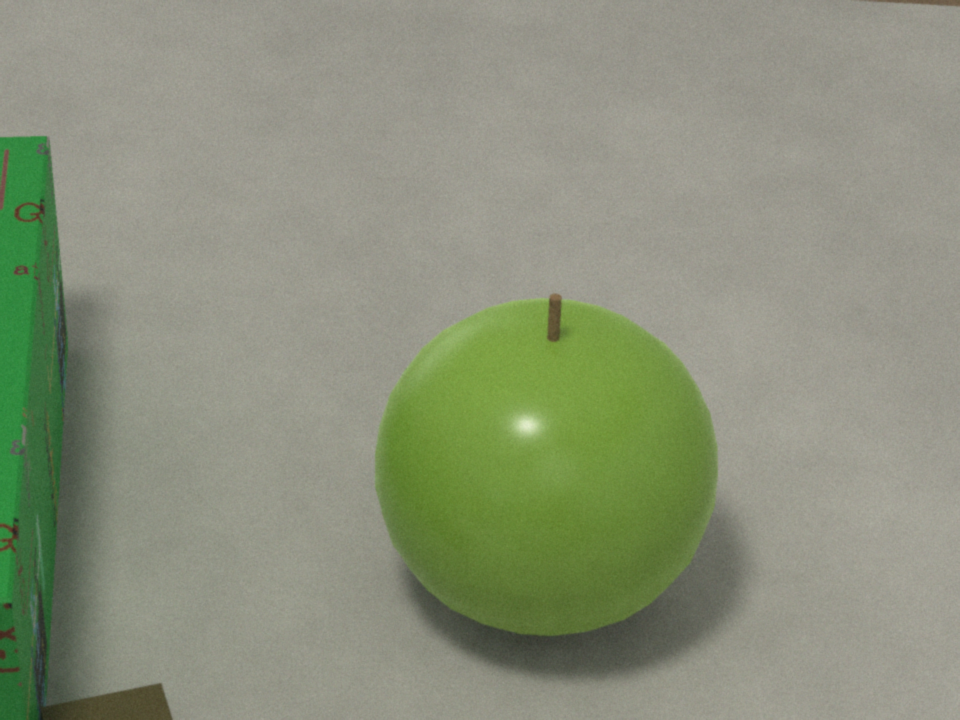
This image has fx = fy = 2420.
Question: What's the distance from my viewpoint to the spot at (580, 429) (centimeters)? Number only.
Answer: 47.4

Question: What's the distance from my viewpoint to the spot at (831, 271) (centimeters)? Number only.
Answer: 62.9

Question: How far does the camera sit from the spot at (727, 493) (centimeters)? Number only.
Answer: 55.5

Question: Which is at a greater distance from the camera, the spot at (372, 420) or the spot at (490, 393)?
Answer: spot at (372, 420)

